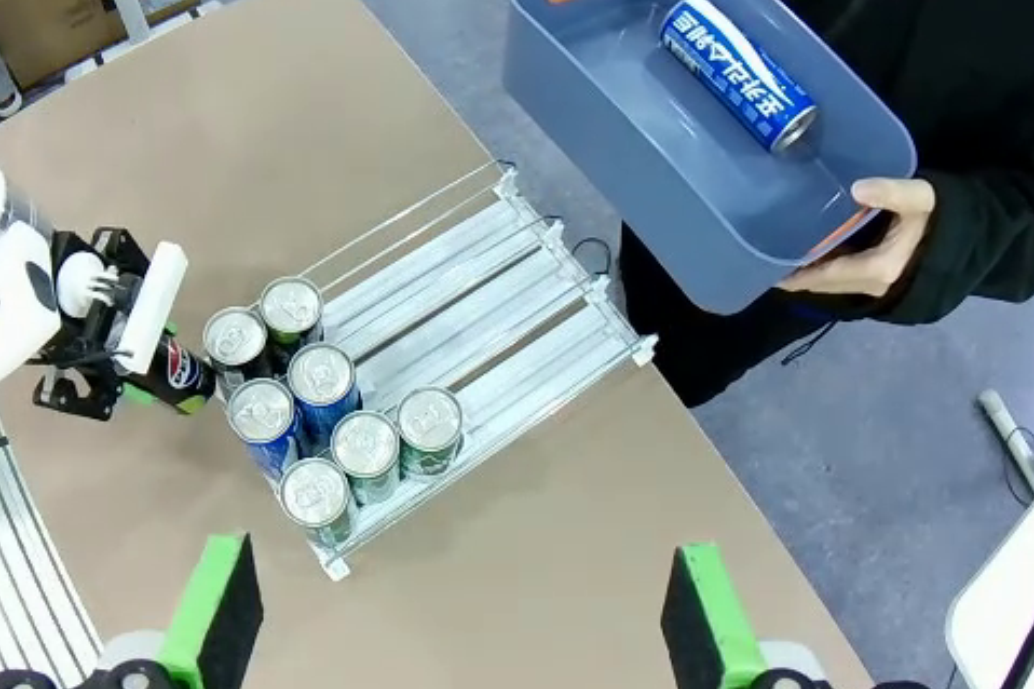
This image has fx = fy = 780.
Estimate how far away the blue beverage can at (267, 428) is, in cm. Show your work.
Actual span ≈ 4.6 cm
Edges: (245, 443), (296, 410)
Span in the image = √((296 - 245)² + (443 - 410)²) = 61 px
Distance = focal length × actual span / span in the image = 780 × 4.6 / 61 = 58.8 cm
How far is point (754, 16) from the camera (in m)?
0.53
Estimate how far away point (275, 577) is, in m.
0.67
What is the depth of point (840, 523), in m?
1.65
